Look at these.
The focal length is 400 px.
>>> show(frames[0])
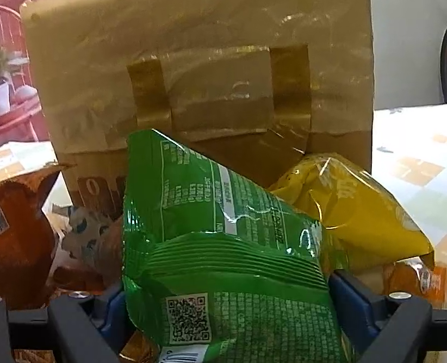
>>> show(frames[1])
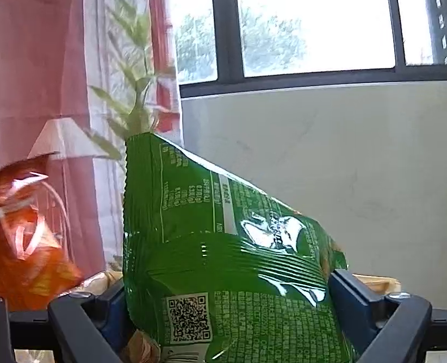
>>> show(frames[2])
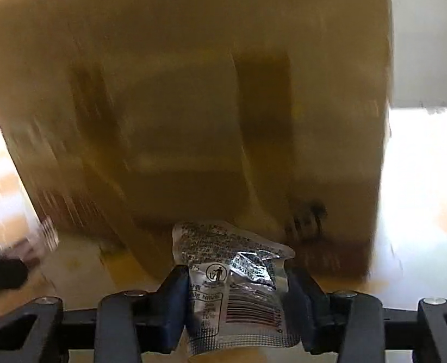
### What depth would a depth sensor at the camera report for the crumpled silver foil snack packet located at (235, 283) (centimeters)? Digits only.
13.3

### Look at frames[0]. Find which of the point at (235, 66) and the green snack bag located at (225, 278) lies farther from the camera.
point at (235, 66)

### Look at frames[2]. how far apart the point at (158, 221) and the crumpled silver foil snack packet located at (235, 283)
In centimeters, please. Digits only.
15.6

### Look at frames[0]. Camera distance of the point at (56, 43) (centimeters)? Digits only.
31.5

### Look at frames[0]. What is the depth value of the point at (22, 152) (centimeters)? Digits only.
64.4

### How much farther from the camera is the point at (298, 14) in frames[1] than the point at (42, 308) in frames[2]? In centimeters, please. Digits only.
155.6

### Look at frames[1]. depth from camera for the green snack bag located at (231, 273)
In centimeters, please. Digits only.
11.2

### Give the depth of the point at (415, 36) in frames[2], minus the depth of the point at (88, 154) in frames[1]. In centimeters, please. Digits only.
23.5

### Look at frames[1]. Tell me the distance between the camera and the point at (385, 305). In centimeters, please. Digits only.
9.2

